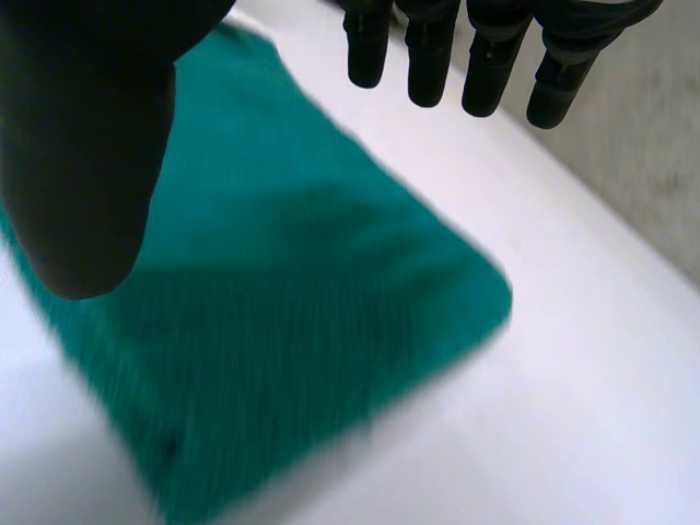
(1) Out of point (587, 407) and point (561, 286), which is closer in?
Solution: point (587, 407)
(2) Please compute the straight-line distance between point (587, 407) and point (375, 450). No need to be exact. Don't use digits.
Solution: sixteen centimetres
(3) How much farther from the camera is point (375, 450) than point (65, 406)? No need to be exact. Don't use digits.
Solution: four centimetres
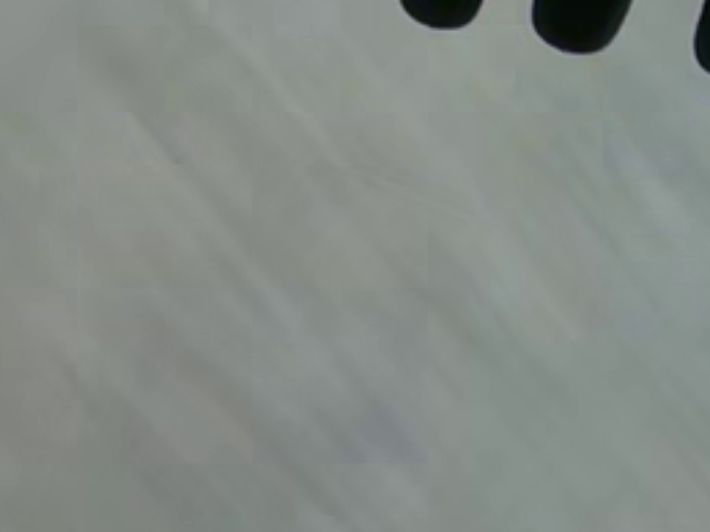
(4) Out of point (530, 527) and point (160, 418), which is closer in?
Solution: point (160, 418)
(5) Please compute the straight-line distance between point (513, 168) and point (486, 399). No need to be exact. Don't use digits.
Solution: fifteen centimetres
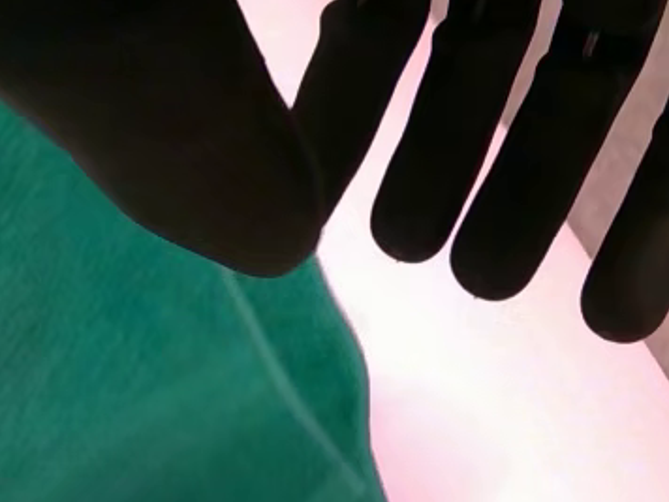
(6) Out of point (637, 141) and point (47, 461), which is closer in?
Solution: point (47, 461)
(7) Please compute the straight-line distance between point (47, 461) and point (457, 305). No need to be exact. Don't use digits.
Solution: thirty-one centimetres
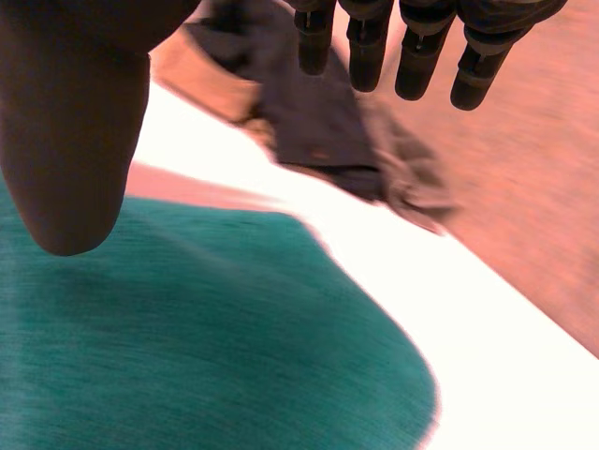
(8) Out of point (514, 367) and point (553, 162), which is closer in?
Solution: point (514, 367)
(9) Please compute the straight-line distance between point (559, 163) and point (514, 367). No need to be exact. Don't use digits.
Solution: forty centimetres
